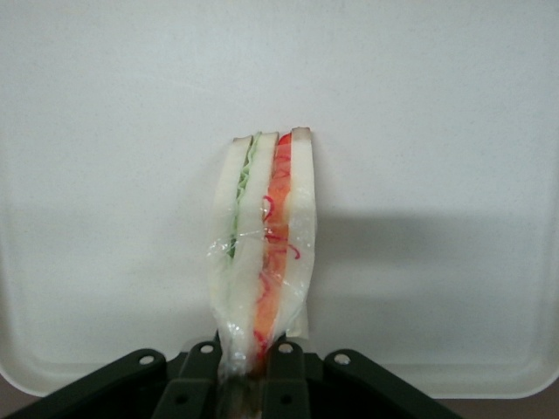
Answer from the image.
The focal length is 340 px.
[request] please estimate depth for point (362, 211)
(Unit: cm) Digits only.
[reply] 21.0
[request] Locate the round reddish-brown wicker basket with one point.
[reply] round reddish-brown wicker basket not found
[request] Checking: how far is the sandwich at pixel (262, 243) from point (387, 124) in cm? Digits only.
[reply] 11.3
